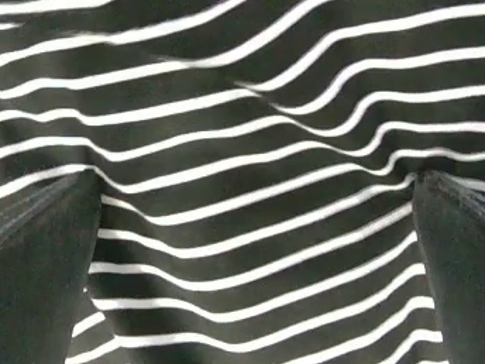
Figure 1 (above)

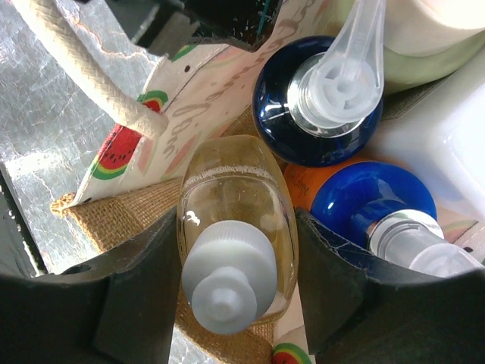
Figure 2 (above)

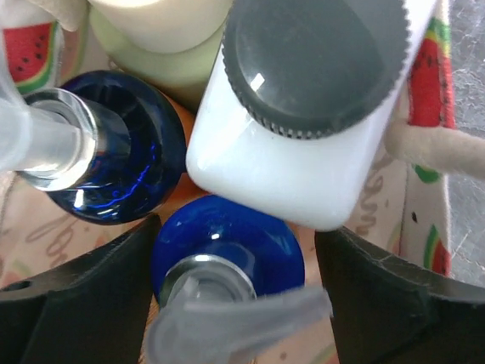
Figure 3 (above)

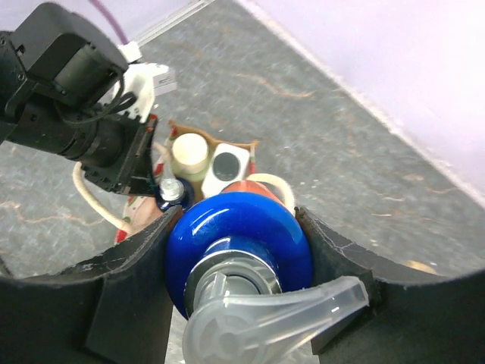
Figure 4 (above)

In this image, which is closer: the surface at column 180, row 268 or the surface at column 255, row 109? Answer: surface at column 180, row 268
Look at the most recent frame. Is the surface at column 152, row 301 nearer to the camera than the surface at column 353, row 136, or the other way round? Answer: surface at column 152, row 301
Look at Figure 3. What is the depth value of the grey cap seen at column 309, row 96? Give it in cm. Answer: 6.3
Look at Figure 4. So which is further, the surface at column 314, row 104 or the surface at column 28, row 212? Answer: surface at column 314, row 104
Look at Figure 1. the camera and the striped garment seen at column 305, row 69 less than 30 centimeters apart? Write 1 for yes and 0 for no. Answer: 1
